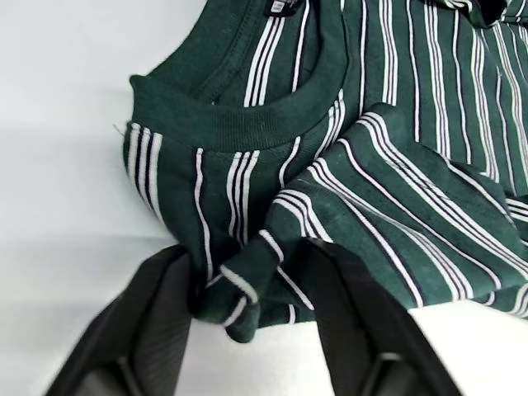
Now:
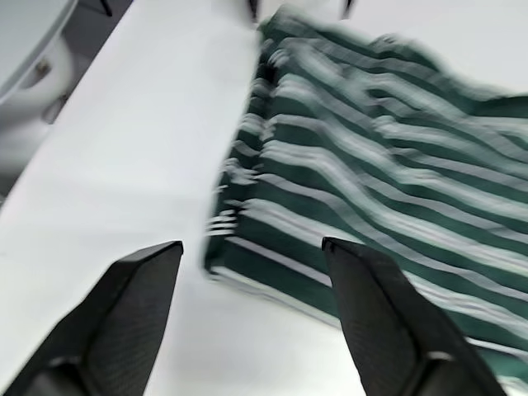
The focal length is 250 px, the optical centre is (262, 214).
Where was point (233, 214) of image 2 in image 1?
moved
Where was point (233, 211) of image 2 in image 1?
moved
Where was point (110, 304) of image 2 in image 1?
on the gripper
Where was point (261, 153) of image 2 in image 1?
moved
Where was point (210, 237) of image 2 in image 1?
moved
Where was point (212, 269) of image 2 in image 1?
moved
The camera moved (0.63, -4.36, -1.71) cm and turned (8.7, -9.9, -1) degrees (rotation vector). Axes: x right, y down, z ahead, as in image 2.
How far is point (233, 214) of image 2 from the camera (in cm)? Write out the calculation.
Match in image 1: it moved, so can't triangulate
Depth by eye ≈ 14.8 cm
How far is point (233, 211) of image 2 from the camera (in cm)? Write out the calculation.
Match in image 1: it moved, so can't triangulate
Depth by eye ≈ 14.9 cm
